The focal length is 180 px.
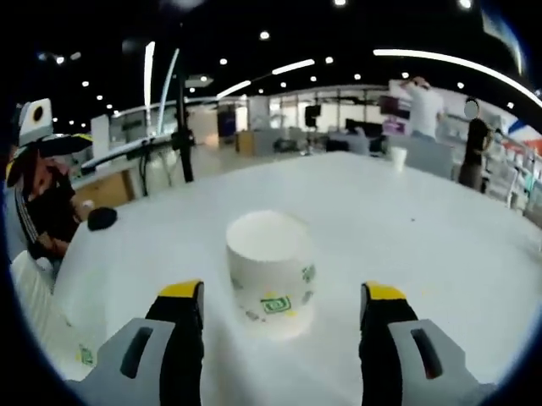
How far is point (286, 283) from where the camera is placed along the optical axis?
0.285 ft

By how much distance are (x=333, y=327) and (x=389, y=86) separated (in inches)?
213.30

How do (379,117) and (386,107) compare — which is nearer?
(386,107)

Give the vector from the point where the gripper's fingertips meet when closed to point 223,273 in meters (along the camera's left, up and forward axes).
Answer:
(0.071, -0.017, 0.047)

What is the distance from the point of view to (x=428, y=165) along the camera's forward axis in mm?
764

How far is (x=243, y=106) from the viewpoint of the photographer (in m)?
4.787

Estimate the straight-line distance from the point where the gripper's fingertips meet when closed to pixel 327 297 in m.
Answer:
0.047

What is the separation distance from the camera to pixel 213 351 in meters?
0.095

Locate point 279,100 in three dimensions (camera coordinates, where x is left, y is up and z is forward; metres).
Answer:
(0.023, 3.214, 4.795)

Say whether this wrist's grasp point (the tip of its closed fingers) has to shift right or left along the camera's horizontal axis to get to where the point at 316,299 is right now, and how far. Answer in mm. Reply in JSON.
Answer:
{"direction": "right", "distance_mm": 22}

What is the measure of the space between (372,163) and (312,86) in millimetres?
5153

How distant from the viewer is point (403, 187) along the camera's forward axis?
429 mm

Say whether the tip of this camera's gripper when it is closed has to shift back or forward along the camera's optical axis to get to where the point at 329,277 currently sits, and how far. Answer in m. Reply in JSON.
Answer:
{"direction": "forward", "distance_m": 0.041}

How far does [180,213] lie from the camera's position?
30.1cm

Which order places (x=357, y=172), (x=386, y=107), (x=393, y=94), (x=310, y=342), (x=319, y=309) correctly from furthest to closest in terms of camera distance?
(x=393, y=94), (x=386, y=107), (x=357, y=172), (x=319, y=309), (x=310, y=342)

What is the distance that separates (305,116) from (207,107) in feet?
9.874

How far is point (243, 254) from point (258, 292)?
0.077ft

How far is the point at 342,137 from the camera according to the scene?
12.571 feet

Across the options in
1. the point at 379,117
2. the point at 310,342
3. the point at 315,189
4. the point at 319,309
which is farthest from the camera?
the point at 379,117

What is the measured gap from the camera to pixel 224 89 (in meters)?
4.545

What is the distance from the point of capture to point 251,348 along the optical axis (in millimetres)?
101

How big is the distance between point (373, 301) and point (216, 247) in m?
0.190

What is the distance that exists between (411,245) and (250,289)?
0.230m

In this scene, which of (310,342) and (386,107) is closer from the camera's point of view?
(310,342)

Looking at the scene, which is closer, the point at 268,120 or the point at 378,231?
the point at 378,231

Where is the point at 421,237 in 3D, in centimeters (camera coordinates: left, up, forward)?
(-22.2, -5.0, 21.4)

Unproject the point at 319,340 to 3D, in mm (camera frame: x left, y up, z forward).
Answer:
(-30, -103, 106)
